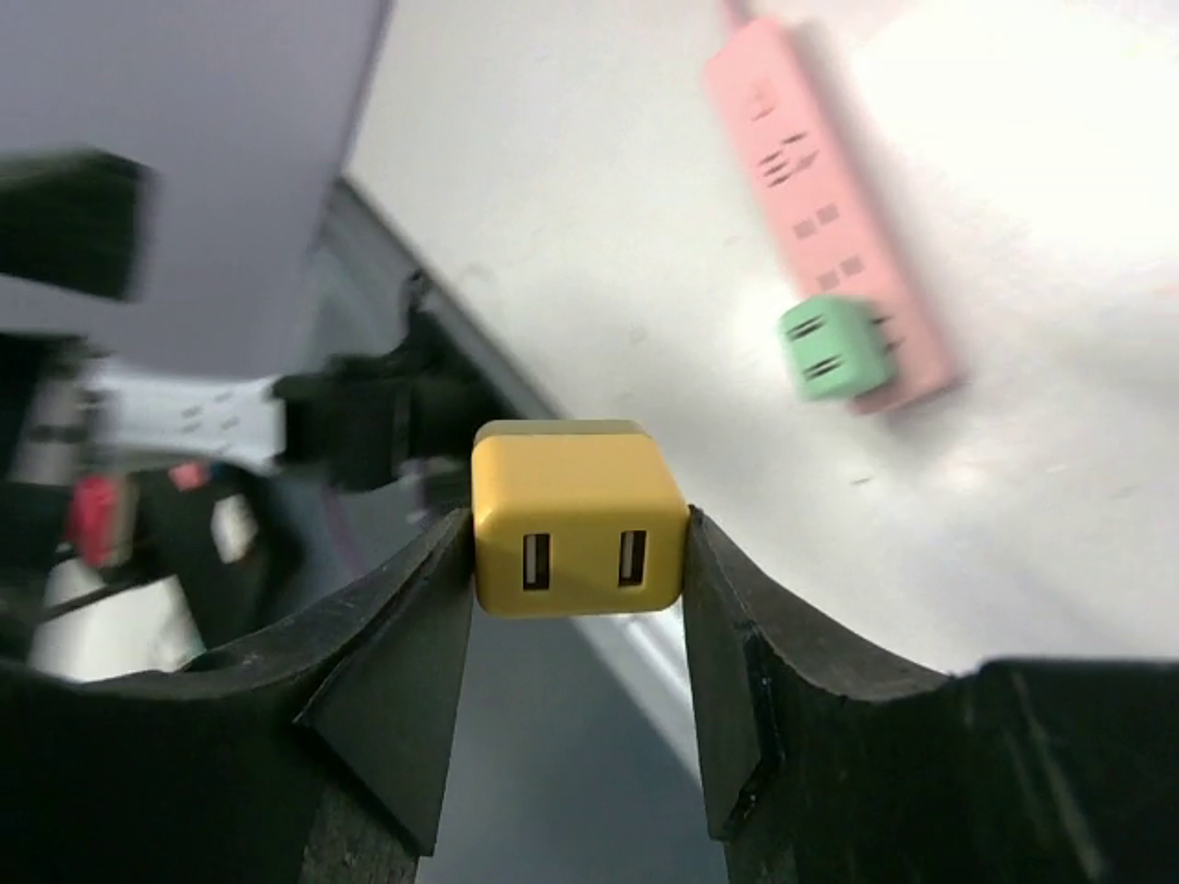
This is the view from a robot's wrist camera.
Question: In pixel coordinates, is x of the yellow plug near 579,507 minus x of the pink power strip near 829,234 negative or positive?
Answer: Negative

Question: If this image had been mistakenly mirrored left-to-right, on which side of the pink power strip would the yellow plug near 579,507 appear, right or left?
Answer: Right

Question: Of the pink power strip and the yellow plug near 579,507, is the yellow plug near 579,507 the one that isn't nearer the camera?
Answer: No

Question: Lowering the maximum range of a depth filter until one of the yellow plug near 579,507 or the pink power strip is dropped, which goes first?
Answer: The pink power strip

